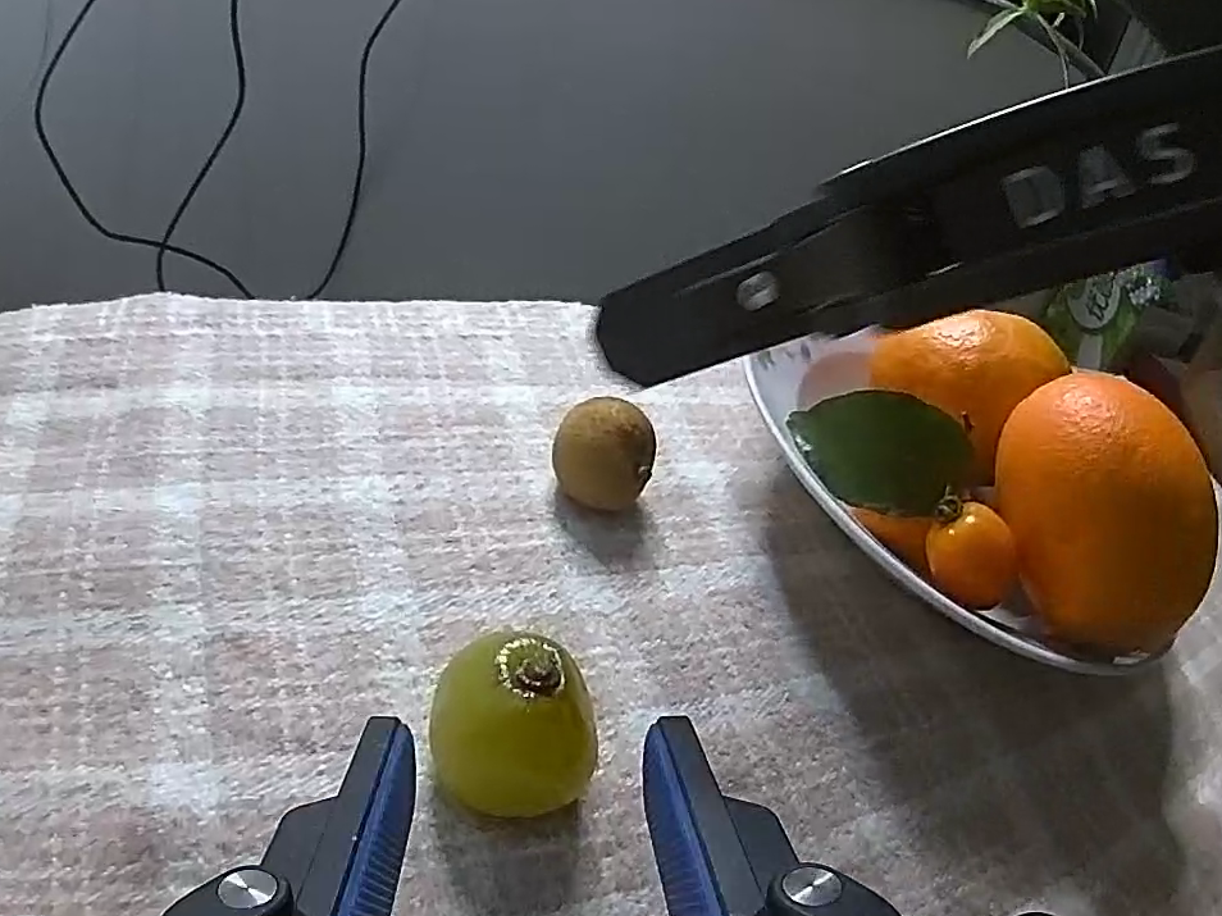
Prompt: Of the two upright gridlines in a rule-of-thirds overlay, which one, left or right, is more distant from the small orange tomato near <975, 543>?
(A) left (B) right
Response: A

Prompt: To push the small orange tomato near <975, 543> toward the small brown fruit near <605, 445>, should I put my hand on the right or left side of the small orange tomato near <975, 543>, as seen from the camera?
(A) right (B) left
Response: A

